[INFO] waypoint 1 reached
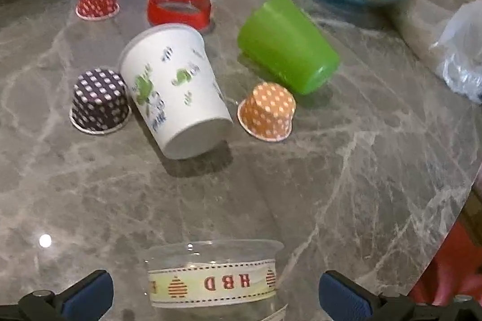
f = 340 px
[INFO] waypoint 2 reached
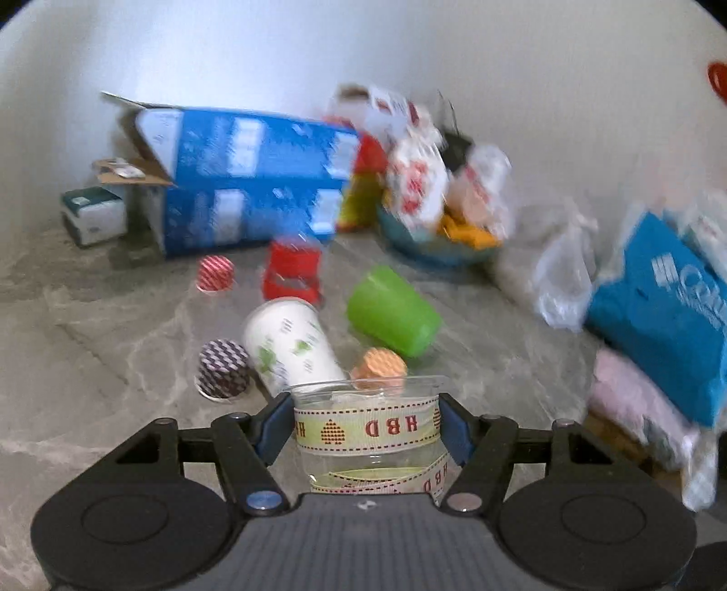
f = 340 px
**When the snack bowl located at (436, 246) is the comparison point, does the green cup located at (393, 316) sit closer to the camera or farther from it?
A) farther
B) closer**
B) closer

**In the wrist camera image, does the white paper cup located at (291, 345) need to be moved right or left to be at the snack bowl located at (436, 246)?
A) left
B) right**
B) right

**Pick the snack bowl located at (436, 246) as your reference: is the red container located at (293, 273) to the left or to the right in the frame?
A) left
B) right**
A) left

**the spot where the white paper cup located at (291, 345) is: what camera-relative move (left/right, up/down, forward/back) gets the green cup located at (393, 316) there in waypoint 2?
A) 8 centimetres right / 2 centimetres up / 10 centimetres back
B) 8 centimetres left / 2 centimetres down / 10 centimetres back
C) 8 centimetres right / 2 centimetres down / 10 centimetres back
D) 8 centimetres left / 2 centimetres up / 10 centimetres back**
B) 8 centimetres left / 2 centimetres down / 10 centimetres back

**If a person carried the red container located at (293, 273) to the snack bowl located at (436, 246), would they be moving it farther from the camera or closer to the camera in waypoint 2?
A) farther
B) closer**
A) farther

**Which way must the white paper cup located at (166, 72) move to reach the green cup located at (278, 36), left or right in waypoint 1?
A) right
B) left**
A) right

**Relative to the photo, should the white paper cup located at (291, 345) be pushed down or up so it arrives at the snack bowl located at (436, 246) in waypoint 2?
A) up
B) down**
A) up

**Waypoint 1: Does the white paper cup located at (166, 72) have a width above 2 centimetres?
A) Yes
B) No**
A) Yes

